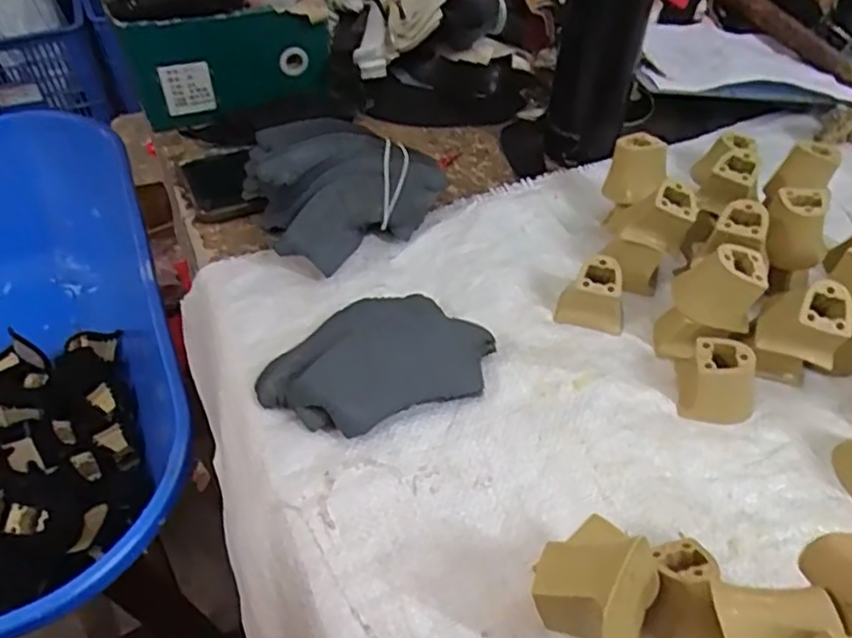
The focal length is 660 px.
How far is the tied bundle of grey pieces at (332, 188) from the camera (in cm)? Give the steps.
Endpoints: (242, 189), (444, 189)
Actual size ≈ 14.4 cm
Size in pixels = 444 − 242 = 202 px
Depth = focal length × actual size ÷ size in pixels = 660 × 14.4 ÷ 202 = 47.0 cm
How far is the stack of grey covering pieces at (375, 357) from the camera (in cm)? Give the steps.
Endpoints: (260, 402), (483, 327)
Actual size ≈ 14.2 cm
Size in pixels = √((483 − 260)² + (402 − 327)²) = 235 px
Depth = focal length × actual size ÷ size in pixels = 660 × 14.2 ÷ 235 = 39.9 cm
